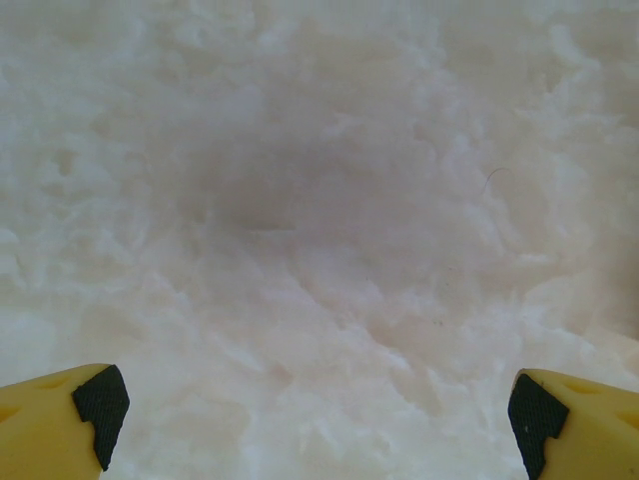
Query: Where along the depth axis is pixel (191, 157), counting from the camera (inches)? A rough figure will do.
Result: Approx. 8 inches.
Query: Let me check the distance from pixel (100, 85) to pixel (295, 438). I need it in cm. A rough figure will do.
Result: Approx. 20 centimetres.
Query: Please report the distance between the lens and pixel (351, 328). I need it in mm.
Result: Approx. 185 millimetres.
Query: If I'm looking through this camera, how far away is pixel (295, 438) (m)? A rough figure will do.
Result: Approx. 0.18 metres.
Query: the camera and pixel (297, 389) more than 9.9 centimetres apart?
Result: Yes.
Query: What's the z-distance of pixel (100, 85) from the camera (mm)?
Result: Approx. 198 millimetres.
